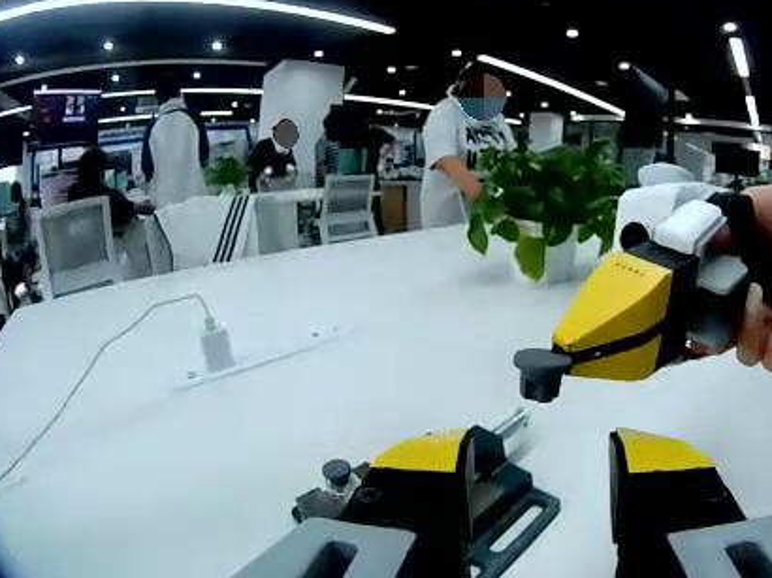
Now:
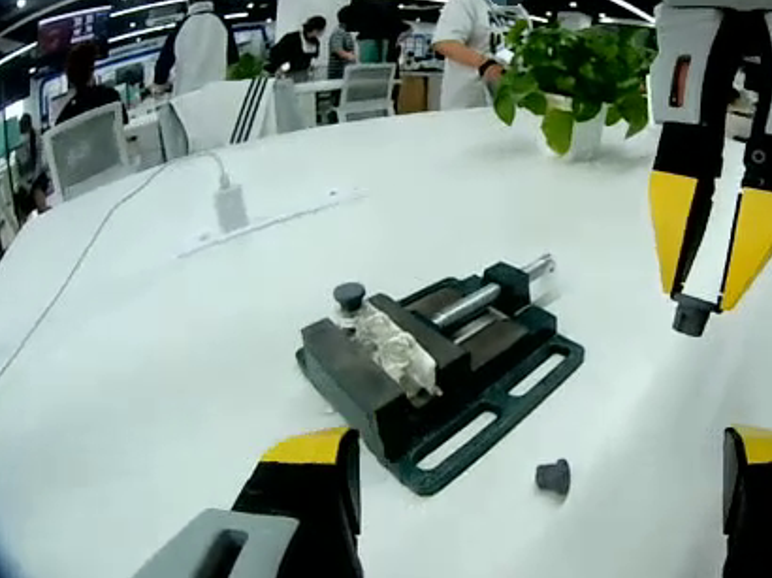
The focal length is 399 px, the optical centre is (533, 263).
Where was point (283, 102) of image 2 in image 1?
[265, 220]
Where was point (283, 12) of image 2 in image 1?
[265, 114]
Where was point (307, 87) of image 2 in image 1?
[289, 197]
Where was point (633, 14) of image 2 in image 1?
[603, 109]
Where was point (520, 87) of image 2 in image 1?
[492, 215]
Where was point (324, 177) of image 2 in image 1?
[306, 312]
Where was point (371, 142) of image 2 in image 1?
[353, 270]
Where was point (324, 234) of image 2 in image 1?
[309, 380]
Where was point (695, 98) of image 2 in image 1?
moved
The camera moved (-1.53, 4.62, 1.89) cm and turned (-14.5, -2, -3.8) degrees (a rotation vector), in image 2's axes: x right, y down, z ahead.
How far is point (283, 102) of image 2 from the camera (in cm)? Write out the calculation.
Match in image 1: (265, 220)
Lens distortion: too large to triangulate
Depth: about 91.7 cm
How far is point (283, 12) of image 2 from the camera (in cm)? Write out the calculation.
Match in image 1: (265, 114)
Lens distortion: too large to triangulate
Depth: about 358.4 cm
